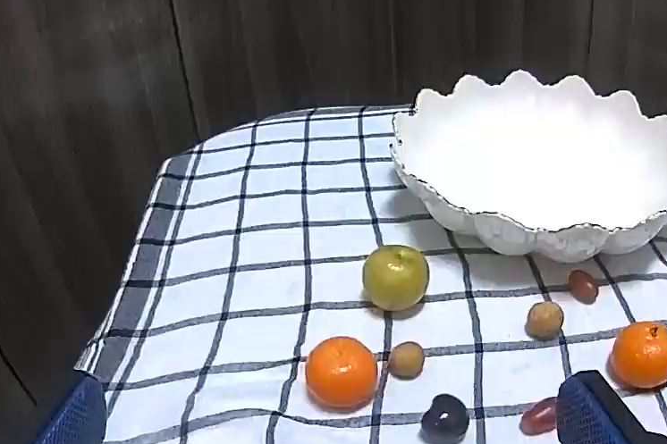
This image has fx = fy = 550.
Which way sideways should the dark fruit at 443,423 move so that it sits halfway across the photo horizontally?
[a] left
[b] right
Answer: a
If the gripper fingers can only open to 3 centimeters, is the orange at 339,366 narrow enough to fit between them?
[a] Yes
[b] No
Answer: b
Seen from the wrist camera, is moving the dark fruit at 443,423 toward the orange at 339,366 a move to the right or to the left?
[a] left
[b] right
Answer: a
